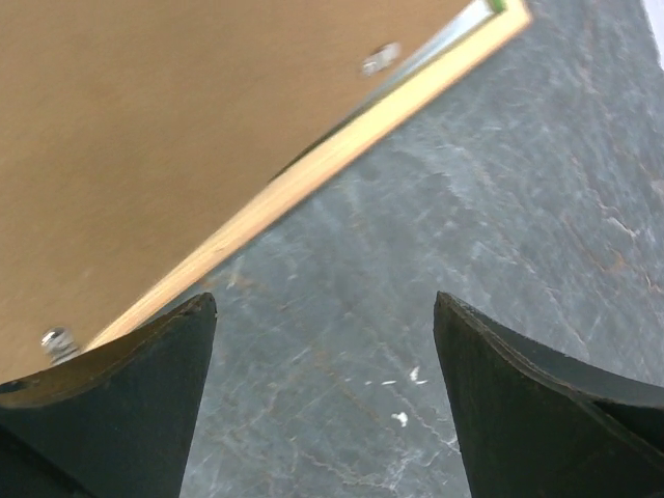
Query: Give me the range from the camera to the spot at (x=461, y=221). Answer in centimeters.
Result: That's 27.0 cm.
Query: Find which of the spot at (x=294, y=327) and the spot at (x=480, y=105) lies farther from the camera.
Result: The spot at (x=480, y=105) sits farther back.
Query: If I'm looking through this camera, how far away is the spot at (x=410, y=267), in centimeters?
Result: The depth is 25.3 cm.
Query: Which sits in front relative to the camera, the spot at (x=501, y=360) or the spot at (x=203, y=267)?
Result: The spot at (x=501, y=360) is nearer.
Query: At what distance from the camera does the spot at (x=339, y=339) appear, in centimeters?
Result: The depth is 23.2 cm.
